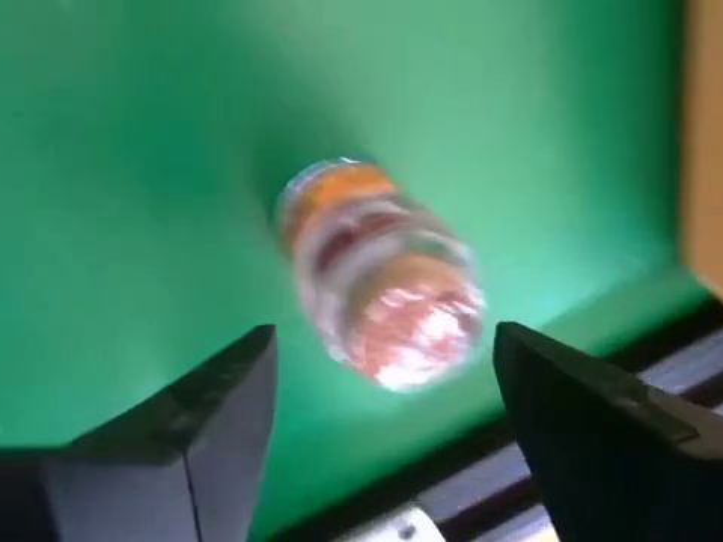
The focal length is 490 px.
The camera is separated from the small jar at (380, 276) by 10.5 cm.
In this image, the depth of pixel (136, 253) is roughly 14.0 cm.
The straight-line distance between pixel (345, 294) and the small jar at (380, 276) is 0.9 cm.
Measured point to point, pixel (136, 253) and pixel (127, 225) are 0.9 cm apart.
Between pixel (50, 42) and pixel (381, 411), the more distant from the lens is pixel (381, 411).
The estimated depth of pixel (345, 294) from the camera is 10.8 cm.
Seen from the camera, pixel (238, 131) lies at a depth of 13.3 cm.
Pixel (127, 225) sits 13.5 cm from the camera.
